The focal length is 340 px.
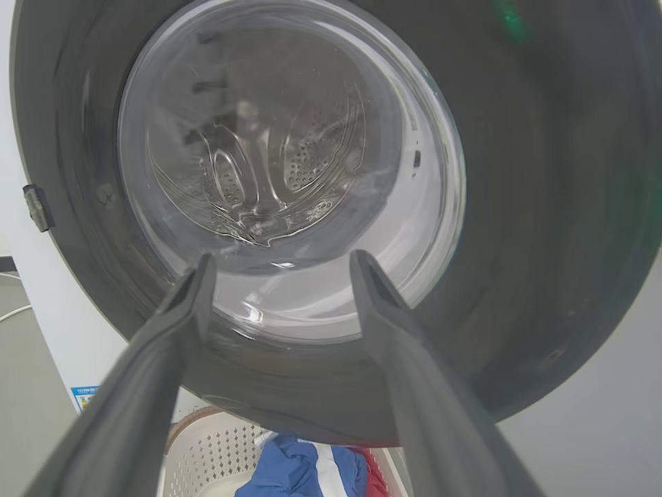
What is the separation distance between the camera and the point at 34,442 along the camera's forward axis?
1.725 ft

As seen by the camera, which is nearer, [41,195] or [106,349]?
[41,195]

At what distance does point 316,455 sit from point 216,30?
1.681 feet

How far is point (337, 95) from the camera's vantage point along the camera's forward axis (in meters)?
0.389

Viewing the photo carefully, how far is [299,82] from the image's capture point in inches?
14.88

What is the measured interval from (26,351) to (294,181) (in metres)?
0.752

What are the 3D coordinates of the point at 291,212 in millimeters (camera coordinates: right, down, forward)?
(-56, -49, 465)

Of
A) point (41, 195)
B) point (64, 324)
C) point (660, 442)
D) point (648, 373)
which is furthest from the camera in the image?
point (648, 373)

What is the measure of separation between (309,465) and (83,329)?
13.76 inches

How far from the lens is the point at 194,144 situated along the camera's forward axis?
0.386 m

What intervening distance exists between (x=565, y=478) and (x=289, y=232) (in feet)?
2.054

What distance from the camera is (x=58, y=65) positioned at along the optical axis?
262 mm

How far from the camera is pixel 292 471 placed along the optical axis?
439 mm

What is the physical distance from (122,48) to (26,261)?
0.885 feet

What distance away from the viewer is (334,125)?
1.348 ft

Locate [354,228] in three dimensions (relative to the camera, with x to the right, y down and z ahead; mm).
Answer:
(31, -27, 465)

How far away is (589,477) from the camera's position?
602 mm

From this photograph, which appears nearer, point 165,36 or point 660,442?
point 165,36

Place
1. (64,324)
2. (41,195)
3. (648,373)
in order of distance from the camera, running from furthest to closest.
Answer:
(648,373) → (64,324) → (41,195)

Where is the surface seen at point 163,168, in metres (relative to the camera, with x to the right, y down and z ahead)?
(-0.199, -0.094, 0.380)

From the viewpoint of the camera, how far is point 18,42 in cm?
24.7

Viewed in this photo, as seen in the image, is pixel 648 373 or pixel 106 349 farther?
pixel 648 373

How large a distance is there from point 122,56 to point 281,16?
0.523ft
